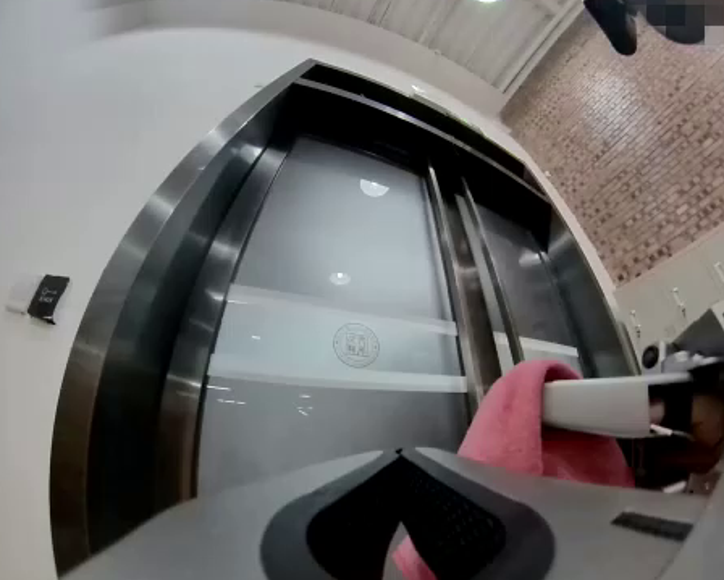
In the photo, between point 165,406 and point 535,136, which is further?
point 535,136

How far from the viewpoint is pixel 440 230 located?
1039 mm

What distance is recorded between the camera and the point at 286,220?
846 millimetres

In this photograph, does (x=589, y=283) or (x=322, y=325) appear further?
(x=589, y=283)

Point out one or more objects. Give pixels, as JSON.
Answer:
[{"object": "cloth", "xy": [522, 419]}]

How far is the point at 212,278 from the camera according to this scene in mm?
638

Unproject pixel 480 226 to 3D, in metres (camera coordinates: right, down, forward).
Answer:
(0.576, -0.327, 1.126)

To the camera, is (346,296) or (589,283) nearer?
(346,296)

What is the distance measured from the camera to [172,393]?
446 mm

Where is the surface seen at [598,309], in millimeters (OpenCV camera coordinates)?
(1345, 55, 1031)

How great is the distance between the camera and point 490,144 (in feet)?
5.840

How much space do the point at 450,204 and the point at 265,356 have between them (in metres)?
1.155

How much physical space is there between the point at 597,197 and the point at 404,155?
5.799 feet

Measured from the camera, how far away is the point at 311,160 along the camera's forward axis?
3.684 feet

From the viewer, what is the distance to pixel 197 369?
1.633 feet

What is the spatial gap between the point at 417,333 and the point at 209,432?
612 millimetres

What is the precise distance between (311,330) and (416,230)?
649 millimetres

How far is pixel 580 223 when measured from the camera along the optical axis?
168.2cm
